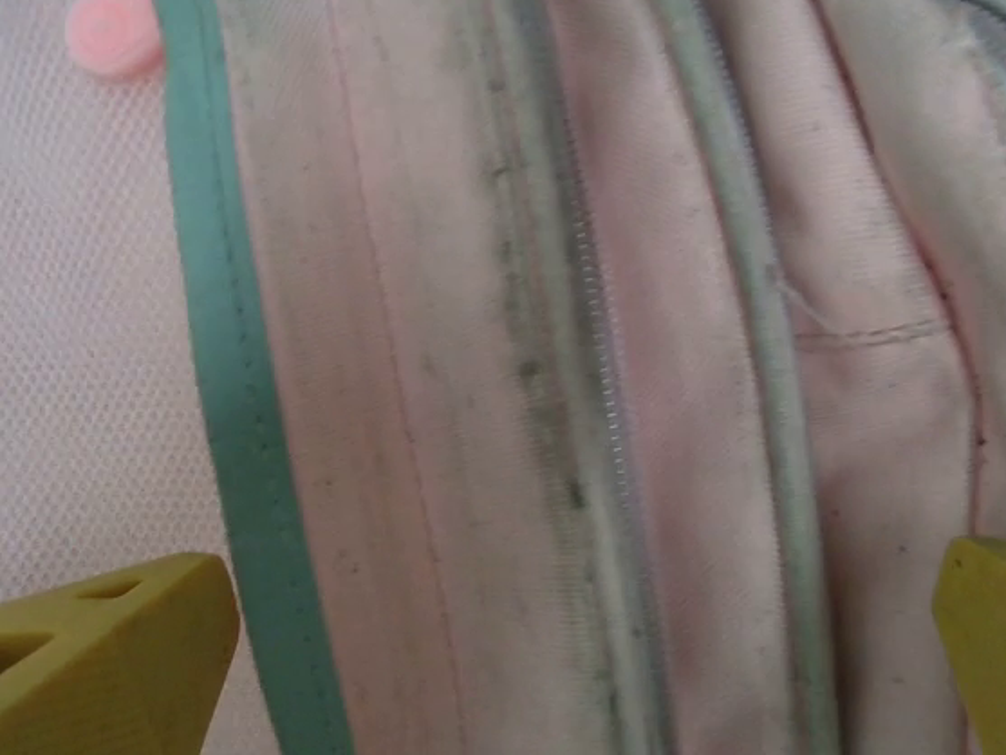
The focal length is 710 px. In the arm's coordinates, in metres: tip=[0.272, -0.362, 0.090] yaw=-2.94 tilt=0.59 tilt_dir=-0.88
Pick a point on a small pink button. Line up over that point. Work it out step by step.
Small pink button: at (112, 29)
Where the gripper would land: (576, 573)
Error right in the picture ≈ -0.077 m
Error up in the picture ≈ 0.081 m
Picture right, in the arm's axes = (cos(yaw), sin(yaw)) = (cos(-2.94), sin(-2.94)) = (-0.980, -0.200)
Picture up, in the arm's axes = (-sin(yaw), cos(yaw)) = (0.200, -0.980)
Move = error right · picture right + error up · picture up = -0.077 · (-0.980, -0.200) + 0.081 · (0.200, -0.980) = (0.092, -0.064) m
New position = tip + move = (0.272, -0.362) + (0.092, -0.064) = (0.364, -0.426) m
Distance to move = √(0.092² + (-0.064)²) = 0.112 m
Lined up already (within 0.02 m)? 0.112 ≥ 0.02, so no
